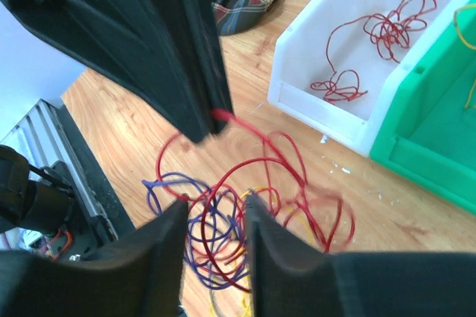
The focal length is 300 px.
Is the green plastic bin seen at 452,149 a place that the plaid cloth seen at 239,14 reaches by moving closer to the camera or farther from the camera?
Closer.

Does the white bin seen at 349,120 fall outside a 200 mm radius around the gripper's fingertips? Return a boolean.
False

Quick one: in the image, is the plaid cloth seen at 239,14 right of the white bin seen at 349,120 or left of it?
Left.

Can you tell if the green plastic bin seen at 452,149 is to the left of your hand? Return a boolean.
False

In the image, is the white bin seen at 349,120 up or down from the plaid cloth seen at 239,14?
Down.

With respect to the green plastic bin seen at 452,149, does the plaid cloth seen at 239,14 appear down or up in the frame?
Up.

